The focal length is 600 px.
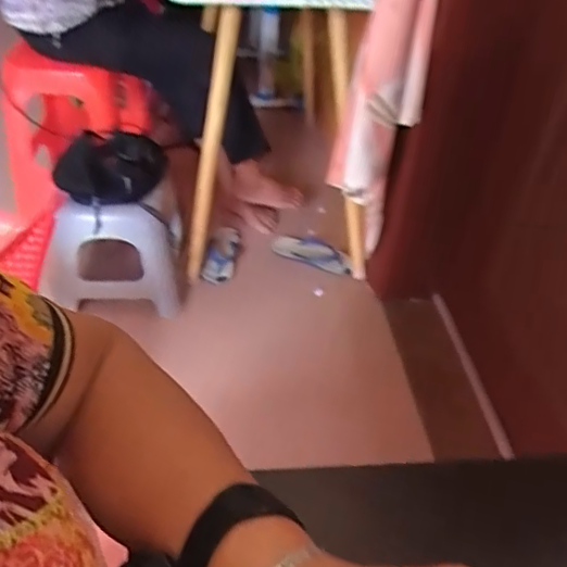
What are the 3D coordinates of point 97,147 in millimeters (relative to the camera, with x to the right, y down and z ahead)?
(-437, -320, 1417)

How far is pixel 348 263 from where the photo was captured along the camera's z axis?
1689mm

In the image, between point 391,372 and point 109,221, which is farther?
point 391,372

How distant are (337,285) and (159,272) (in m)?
0.52

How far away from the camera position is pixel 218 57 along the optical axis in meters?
1.32

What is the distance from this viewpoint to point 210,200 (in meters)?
1.59

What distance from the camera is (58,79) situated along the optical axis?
55.92 inches

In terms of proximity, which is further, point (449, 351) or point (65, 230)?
point (449, 351)

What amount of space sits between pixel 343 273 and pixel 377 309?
14.0cm

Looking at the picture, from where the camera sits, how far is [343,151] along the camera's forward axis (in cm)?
145.4

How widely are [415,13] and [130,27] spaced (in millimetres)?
774

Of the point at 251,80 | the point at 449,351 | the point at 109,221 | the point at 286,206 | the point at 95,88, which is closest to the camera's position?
the point at 109,221

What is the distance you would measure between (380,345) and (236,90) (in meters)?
0.82

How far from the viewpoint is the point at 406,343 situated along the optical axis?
1.71 m

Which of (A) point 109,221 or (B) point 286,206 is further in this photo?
(B) point 286,206

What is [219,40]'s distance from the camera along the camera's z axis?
4.250 ft

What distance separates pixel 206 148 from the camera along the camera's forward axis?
150.3 cm

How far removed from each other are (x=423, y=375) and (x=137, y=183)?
946 millimetres

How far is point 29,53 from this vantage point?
1.42 metres

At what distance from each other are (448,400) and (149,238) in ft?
3.10

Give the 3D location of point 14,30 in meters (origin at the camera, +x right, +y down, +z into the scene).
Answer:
(-0.622, -0.584, 1.397)

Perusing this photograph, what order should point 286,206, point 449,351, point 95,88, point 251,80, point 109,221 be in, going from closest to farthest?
point 109,221, point 95,88, point 449,351, point 286,206, point 251,80

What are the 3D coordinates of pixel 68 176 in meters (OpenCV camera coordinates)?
(-0.484, -0.241, 1.363)
